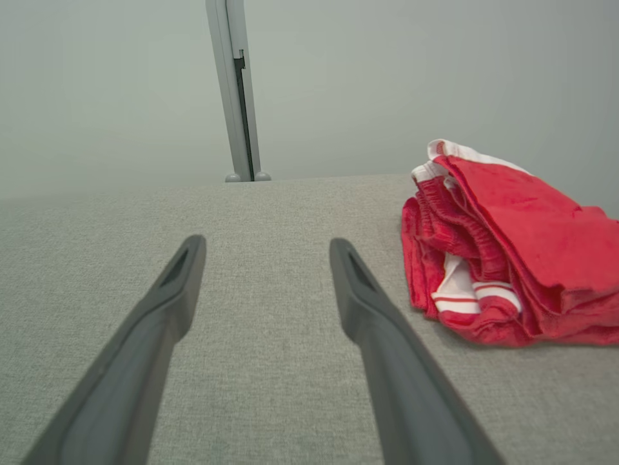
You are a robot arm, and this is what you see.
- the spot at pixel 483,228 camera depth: 233 millimeters.
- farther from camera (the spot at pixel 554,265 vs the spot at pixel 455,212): The spot at pixel 455,212.
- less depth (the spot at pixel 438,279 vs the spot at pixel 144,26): The spot at pixel 438,279.
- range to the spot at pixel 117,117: 644 millimeters.
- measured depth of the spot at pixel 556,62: 618 millimeters.
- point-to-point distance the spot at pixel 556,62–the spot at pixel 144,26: 774 millimeters.
